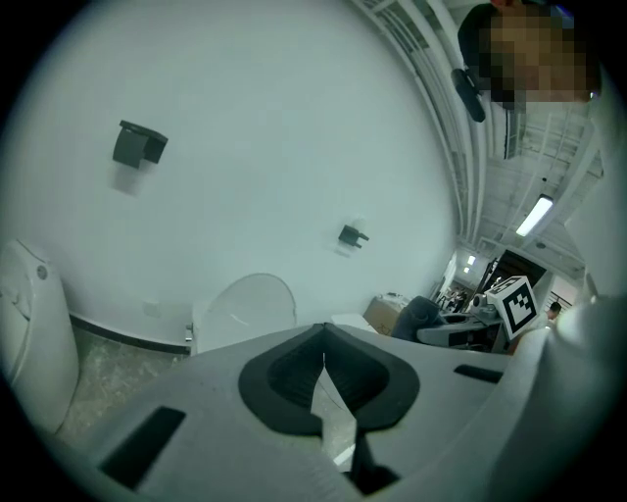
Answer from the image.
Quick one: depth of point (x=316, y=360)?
9.2 cm
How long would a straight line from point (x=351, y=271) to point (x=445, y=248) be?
287.2 cm
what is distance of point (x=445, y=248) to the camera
259.9 cm
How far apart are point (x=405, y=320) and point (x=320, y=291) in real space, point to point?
85.7 cm
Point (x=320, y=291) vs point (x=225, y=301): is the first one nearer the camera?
no
